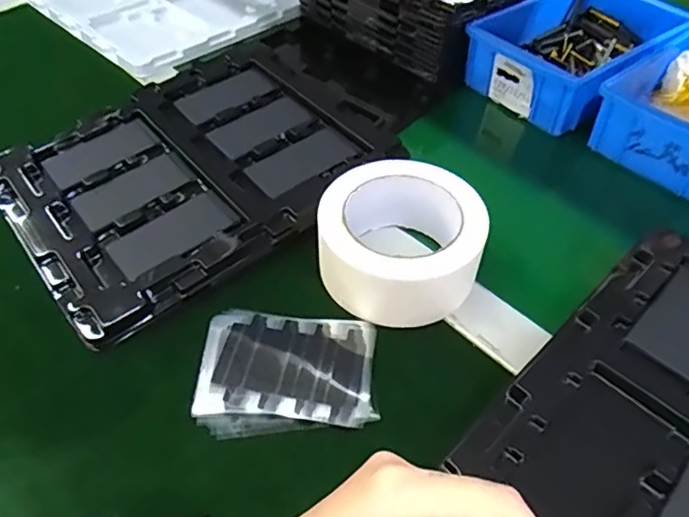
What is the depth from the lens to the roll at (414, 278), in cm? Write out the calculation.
Edge pixels: (317, 241), (487, 241)
Real size parallel to the image plane ≈ 11.9 cm
Size in pixels = 487 − 317 = 170 px
Focal length ≈ 560 px
Depth = focal length × real size / size in pixels = 560 × 11.9 / 170 = 39.2 cm
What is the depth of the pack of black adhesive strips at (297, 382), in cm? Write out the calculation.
Edge pixels: (190, 414), (379, 414)
Real size parallel to the image plane ≈ 12.0 cm
Size in pixels = 379 − 190 = 189 px
Depth = focal length × real size / size in pixels = 560 × 12.0 / 189 = 35.6 cm
